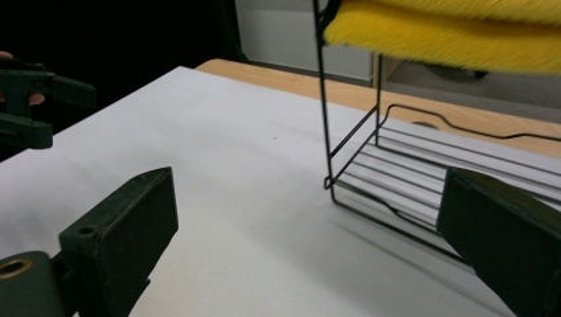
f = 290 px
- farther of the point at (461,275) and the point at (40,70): point at (40,70)
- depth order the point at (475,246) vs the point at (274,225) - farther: point at (274,225)
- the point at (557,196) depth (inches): 10.8
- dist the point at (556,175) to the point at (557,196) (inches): 1.2
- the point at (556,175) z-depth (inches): 11.5
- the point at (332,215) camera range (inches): 11.8
